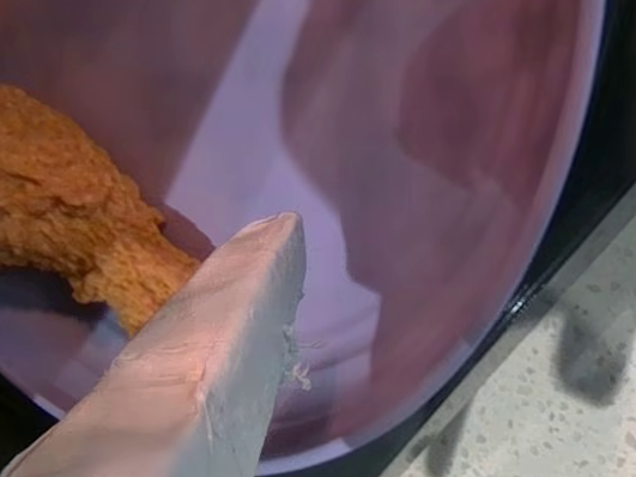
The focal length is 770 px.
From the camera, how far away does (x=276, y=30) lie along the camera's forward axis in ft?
0.527

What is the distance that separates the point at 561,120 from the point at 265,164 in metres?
0.078

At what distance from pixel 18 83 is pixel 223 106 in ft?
0.189

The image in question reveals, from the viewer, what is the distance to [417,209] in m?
0.147

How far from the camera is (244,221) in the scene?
178 mm

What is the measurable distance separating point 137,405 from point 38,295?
120 millimetres

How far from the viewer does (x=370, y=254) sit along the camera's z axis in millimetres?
157

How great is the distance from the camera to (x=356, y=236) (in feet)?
0.524

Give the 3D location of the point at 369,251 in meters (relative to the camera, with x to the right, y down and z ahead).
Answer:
(0.011, 0.003, 0.158)

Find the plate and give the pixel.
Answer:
[397, 101]

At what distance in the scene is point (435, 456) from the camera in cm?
23.8

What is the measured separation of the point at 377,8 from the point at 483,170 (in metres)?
0.036

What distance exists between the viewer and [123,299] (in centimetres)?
17.5

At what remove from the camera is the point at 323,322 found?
167 millimetres

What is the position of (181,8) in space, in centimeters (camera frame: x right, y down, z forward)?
(-2.7, -4.7, 17.3)
